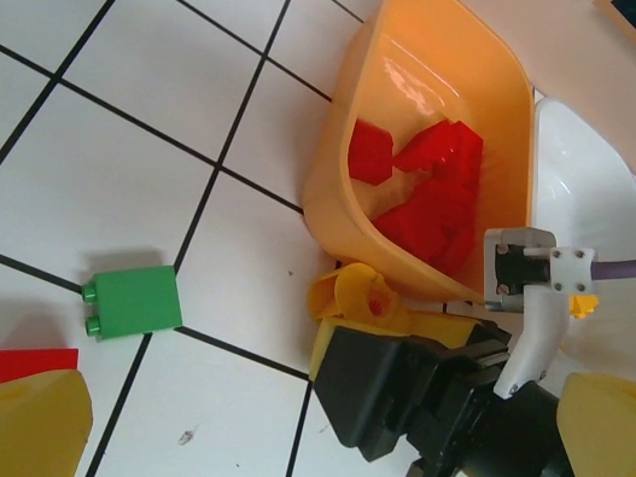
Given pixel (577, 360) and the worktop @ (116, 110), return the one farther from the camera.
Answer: Pixel (577, 360) is further.
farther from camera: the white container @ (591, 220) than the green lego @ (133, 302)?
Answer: Yes.
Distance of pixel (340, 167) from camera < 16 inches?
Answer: Yes.
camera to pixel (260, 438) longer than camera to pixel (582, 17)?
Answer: No.
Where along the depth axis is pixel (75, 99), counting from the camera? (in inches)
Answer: It's 10.1 inches away.
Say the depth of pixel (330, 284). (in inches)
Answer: 11.6 inches or so.
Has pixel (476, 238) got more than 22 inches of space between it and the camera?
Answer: No.
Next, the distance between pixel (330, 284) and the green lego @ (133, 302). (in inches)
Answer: Around 4.5 inches.
